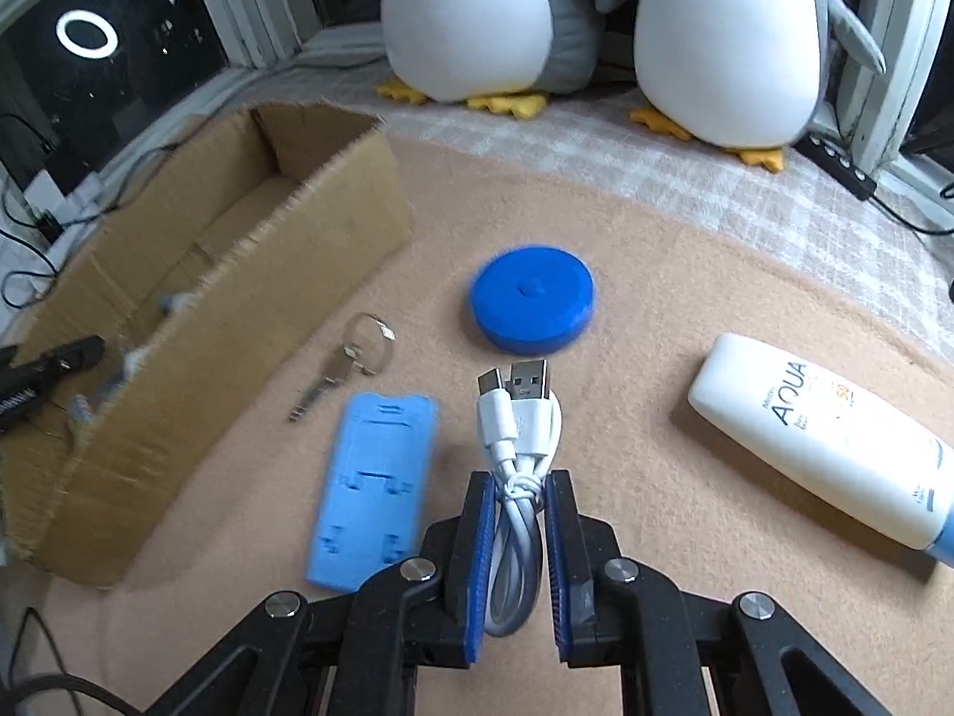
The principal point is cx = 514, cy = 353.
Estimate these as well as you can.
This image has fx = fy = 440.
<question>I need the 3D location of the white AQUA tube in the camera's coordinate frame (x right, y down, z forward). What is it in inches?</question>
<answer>(4.2, 1.0, 4.6)</answer>
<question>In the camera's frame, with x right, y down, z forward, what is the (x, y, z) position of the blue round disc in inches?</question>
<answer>(0.2, -1.0, 6.7)</answer>
